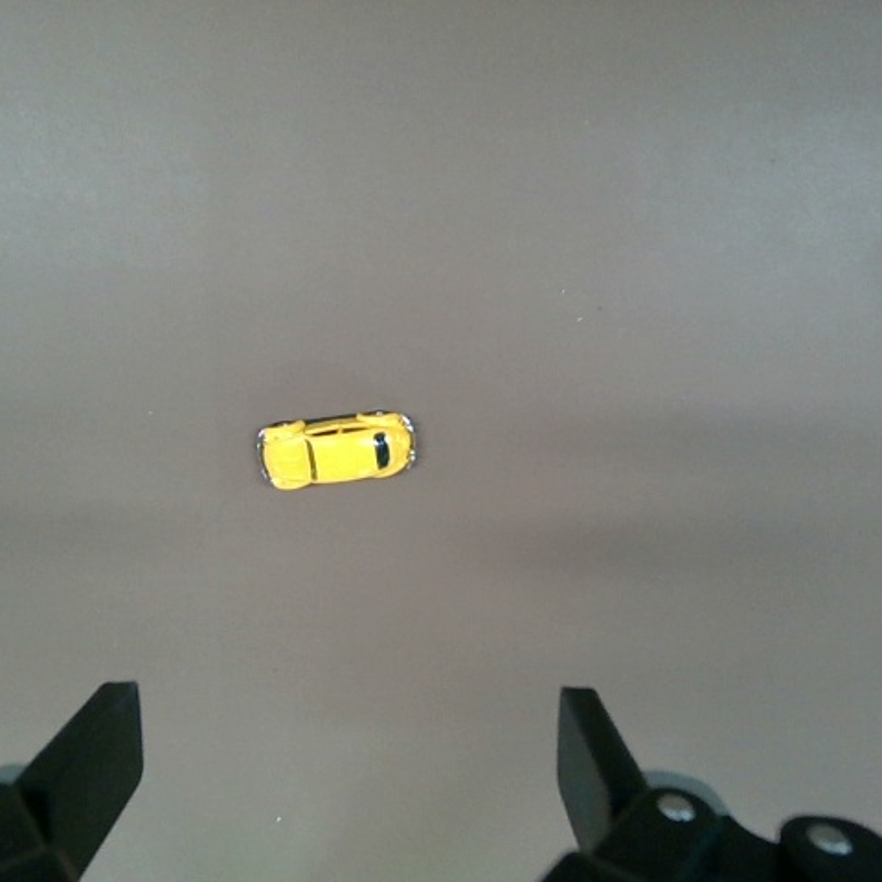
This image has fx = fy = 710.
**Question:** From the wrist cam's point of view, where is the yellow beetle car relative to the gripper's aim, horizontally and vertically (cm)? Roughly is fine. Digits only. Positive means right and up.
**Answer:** (-2, 2)

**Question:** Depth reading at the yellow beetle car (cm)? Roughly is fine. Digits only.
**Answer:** 49

